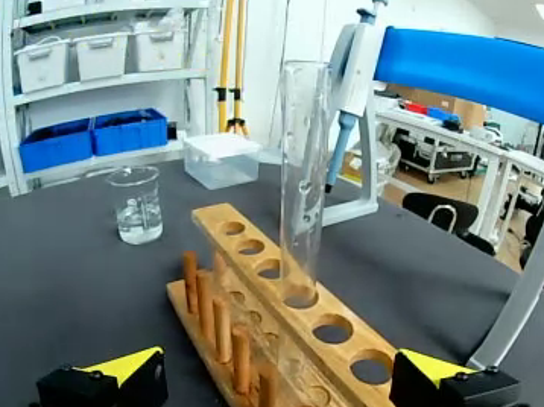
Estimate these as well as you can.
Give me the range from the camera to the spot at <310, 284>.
6.8 inches
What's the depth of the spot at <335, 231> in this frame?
16.7 inches
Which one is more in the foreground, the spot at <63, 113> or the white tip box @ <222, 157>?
the white tip box @ <222, 157>
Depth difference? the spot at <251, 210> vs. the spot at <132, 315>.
8.3 inches
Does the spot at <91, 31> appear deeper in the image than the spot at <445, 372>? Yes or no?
yes
